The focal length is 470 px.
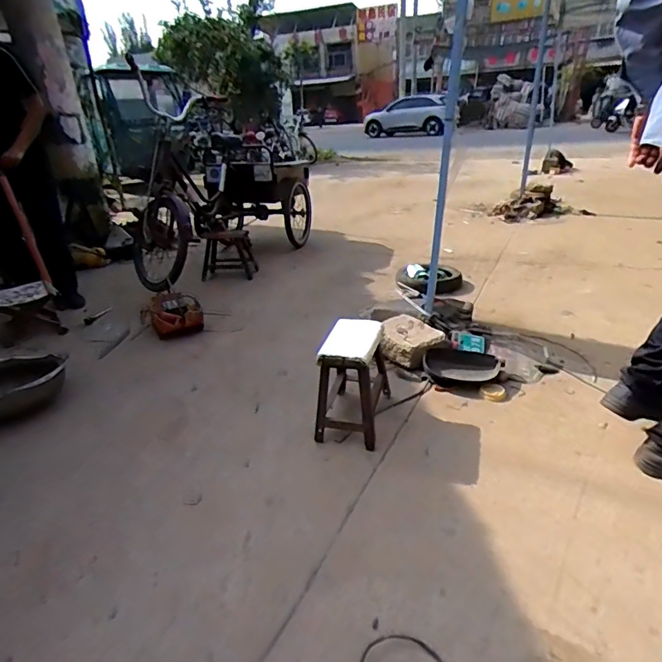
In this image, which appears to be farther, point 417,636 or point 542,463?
point 542,463

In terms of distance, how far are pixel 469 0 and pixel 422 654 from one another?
5.192ft

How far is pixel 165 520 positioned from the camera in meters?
1.061

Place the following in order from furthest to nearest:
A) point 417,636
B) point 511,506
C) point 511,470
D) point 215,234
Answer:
point 215,234, point 511,470, point 511,506, point 417,636

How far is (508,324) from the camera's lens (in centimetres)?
188.4

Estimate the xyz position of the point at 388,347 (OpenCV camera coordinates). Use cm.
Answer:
(19.2, 5.5, 159.2)

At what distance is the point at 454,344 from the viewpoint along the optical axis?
1581 millimetres

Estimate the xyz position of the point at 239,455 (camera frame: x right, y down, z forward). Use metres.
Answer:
(-0.240, 0.327, 1.239)

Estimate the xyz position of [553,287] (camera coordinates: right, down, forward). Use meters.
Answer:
(1.008, -0.199, 2.139)

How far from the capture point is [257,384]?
1609 mm

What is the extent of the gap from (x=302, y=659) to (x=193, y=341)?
1374mm

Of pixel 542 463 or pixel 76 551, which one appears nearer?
pixel 76 551

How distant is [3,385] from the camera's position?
1640 mm

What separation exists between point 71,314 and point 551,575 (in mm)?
2338

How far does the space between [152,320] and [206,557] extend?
1.259m

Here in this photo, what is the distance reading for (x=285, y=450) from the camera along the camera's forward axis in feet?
4.120

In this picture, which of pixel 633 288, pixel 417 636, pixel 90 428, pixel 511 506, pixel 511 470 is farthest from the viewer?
pixel 633 288

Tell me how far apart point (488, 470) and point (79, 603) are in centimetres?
88.6

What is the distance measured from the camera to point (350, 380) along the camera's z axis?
1448 mm

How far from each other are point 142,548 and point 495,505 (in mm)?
774

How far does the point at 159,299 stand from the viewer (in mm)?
2082

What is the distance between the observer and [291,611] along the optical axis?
832 mm
